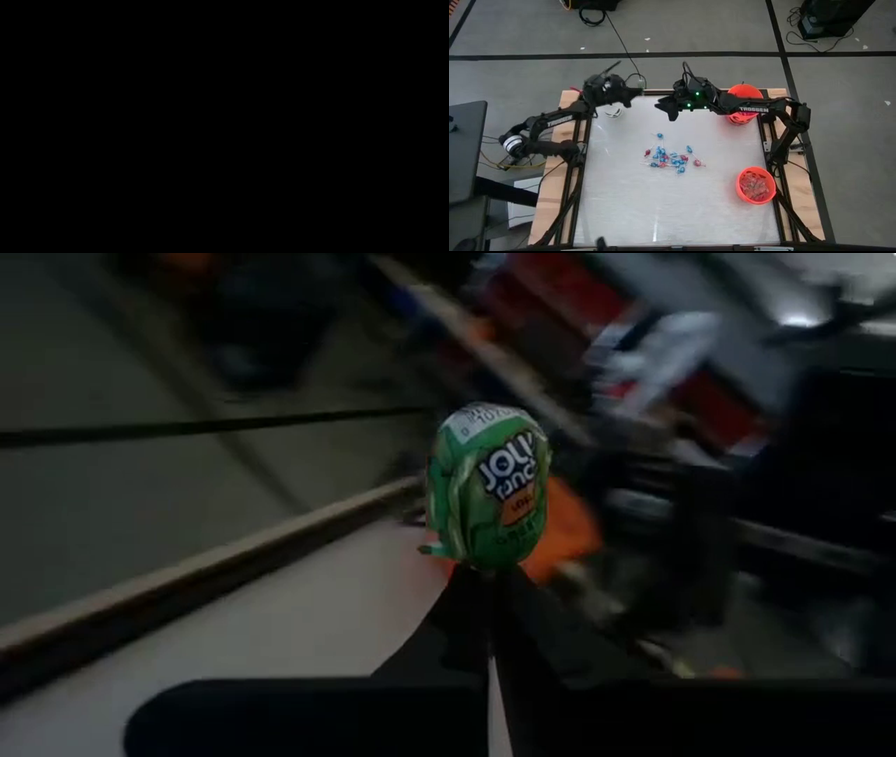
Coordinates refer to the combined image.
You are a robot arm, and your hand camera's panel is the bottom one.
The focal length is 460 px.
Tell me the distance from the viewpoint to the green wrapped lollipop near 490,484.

9.5 centimeters.

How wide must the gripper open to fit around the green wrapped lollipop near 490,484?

2.7 centimeters

